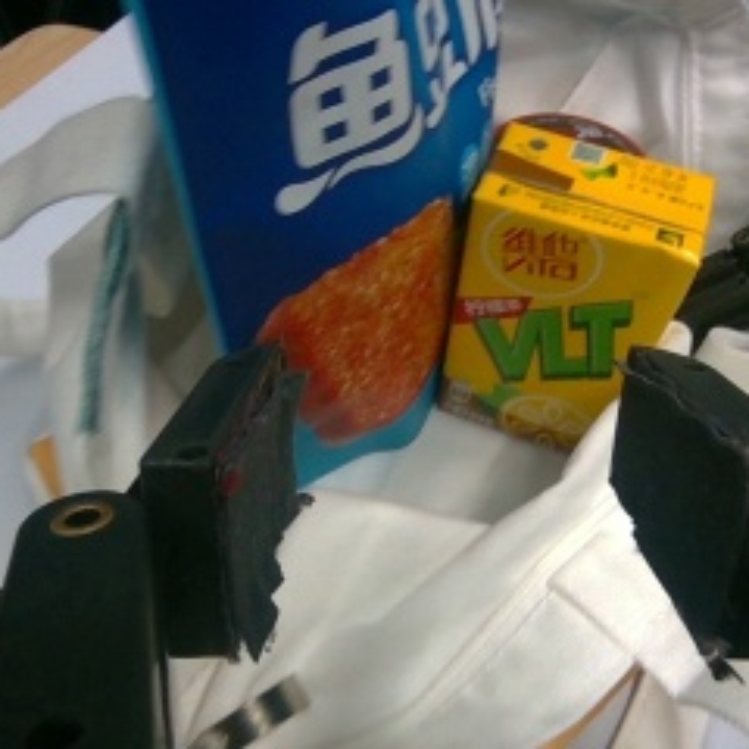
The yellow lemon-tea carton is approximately 6.1 cm in width.
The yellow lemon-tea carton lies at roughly 20.1 cm from the camera.
